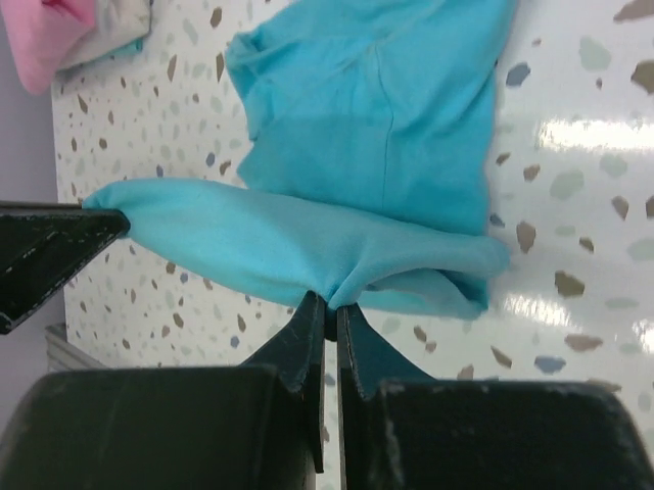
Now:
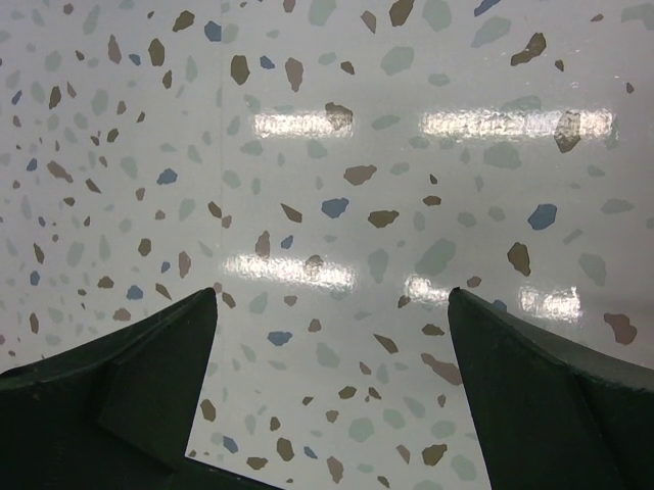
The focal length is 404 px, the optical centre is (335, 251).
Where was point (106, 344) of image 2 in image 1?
on the gripper
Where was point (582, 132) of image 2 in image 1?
out of view
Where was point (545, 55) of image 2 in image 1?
out of view
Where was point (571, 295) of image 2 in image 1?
out of view
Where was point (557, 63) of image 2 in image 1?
out of view
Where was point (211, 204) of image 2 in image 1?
[417, 328]
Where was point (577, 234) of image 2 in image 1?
out of view
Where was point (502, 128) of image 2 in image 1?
out of view
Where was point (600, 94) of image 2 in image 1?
out of view
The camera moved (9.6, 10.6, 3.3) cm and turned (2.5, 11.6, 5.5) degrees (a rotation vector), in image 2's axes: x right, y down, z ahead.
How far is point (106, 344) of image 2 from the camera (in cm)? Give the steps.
Match in image 1: it moves with the camera, so can't triangulate
Depth ≈ 9.2 cm
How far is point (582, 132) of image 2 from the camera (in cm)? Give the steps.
Match in image 1: out of view, so can't triangulate
Depth ≈ 20.6 cm
